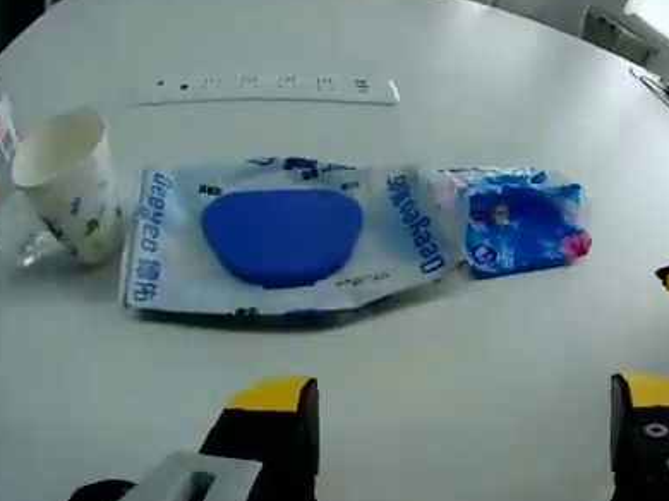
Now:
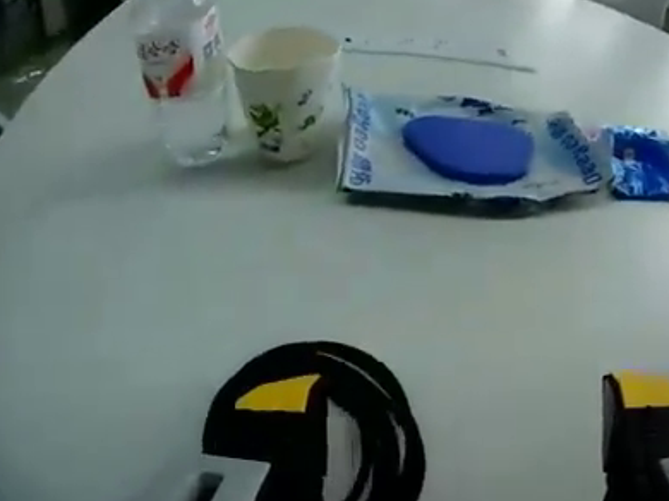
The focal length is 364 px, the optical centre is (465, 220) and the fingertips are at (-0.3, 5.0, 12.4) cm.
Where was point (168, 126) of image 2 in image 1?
out of view
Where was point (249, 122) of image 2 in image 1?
[46, 227]
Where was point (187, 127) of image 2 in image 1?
[7, 227]
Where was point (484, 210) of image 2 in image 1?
[284, 324]
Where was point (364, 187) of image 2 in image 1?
[147, 304]
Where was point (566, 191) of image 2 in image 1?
[393, 289]
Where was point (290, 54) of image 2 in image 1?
[61, 154]
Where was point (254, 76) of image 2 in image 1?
[28, 189]
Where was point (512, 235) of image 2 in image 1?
[324, 348]
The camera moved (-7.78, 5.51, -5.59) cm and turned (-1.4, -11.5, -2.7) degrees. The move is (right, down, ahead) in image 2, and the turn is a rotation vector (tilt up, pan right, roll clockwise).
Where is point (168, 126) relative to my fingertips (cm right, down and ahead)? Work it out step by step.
In image 1: out of view, so can't triangulate
Estimated depth ≈ 17.6 cm
Right of the camera ≈ -19.8 cm
Down from the camera ≈ -6.3 cm
Offset = (right, down, depth) - fingertips = (-19.8, -6.3, 17.6) - (-0.3, 5.0, 12.4) = (-19.5, -11.3, 5.2) cm
Would the fingertips close on that exact spot? no
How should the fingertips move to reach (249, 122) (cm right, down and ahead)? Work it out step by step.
In image 1: (46, 227)
Lens distortion: too large to triangulate
Estimated depth ≈ 20.2 cm
Right of the camera ≈ -14.2 cm
Down from the camera ≈ -6.4 cm
Offset = (right, down, depth) - fingertips = (-14.2, -6.4, 20.2) - (-0.3, 5.0, 12.4) = (-13.9, -11.4, 7.8) cm
Would the fingertips close on that exact spot? no
